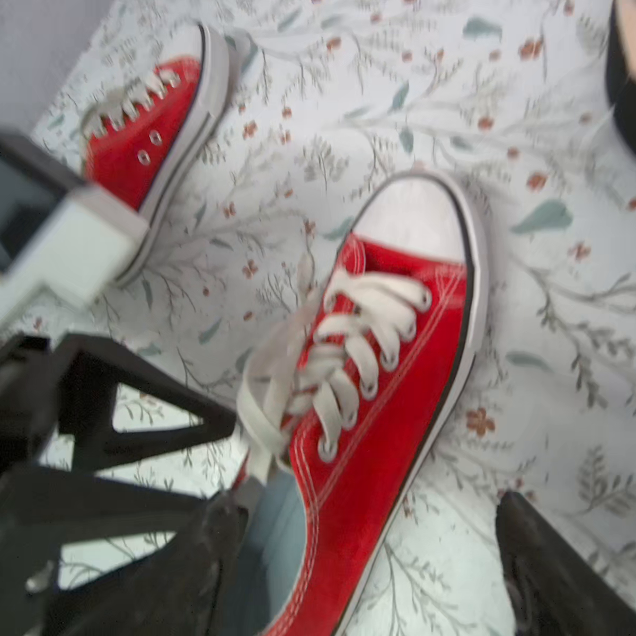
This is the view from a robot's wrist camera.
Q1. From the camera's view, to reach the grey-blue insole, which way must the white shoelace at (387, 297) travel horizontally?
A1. left

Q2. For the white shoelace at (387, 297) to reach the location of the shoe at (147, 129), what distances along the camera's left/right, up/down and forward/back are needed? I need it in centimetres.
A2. left 19.5, up 13.7 and forward 13.4

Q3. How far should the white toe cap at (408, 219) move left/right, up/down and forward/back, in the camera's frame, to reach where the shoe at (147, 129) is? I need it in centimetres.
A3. left 20.7, up 9.8 and forward 11.2

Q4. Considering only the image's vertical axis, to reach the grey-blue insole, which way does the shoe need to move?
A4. down

